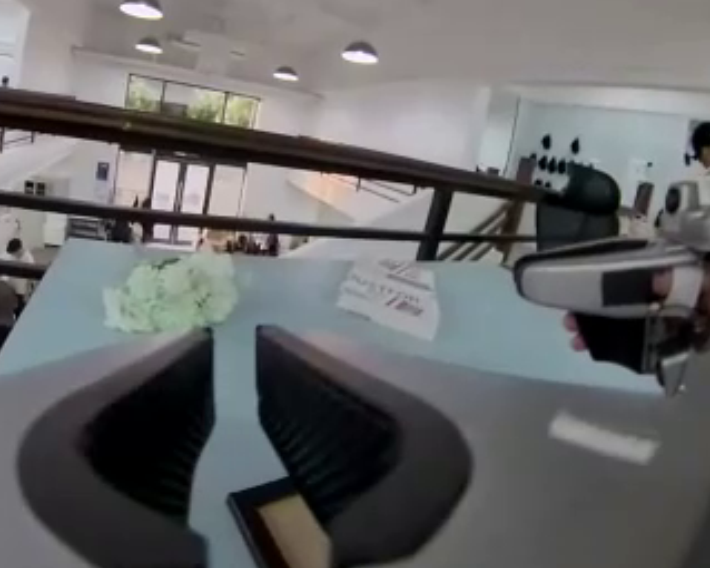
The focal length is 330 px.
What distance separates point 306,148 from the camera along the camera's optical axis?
2.446 ft

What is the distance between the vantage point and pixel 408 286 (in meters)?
0.68

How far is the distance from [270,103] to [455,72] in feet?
12.50

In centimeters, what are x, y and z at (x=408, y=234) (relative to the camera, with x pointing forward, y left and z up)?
(110.2, -17.1, 14.9)

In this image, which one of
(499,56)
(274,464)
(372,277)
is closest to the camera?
(274,464)

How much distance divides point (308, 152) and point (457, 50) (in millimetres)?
4830

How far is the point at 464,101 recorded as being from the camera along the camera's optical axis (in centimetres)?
477.7

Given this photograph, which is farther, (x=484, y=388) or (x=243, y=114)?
(x=243, y=114)

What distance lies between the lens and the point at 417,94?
5.21 meters

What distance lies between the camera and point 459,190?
3.686 feet

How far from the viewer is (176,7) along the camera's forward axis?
3906 mm

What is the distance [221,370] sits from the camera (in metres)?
0.37

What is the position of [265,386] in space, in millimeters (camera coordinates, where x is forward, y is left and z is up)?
(113, 28, -35)

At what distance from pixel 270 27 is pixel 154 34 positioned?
2.32 meters

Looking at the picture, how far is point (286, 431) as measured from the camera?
105mm

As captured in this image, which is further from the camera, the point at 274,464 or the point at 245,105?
the point at 245,105

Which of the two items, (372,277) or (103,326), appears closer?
(103,326)

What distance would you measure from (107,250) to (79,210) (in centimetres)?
18.7

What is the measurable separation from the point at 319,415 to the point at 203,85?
23.130 feet

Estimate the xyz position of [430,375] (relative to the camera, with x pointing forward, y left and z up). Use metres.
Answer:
(0.085, -0.018, -0.021)

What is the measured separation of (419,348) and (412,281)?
0.19 metres

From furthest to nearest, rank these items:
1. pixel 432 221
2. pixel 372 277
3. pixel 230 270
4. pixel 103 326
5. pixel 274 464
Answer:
pixel 432 221
pixel 372 277
pixel 230 270
pixel 103 326
pixel 274 464

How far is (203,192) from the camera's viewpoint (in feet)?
22.13
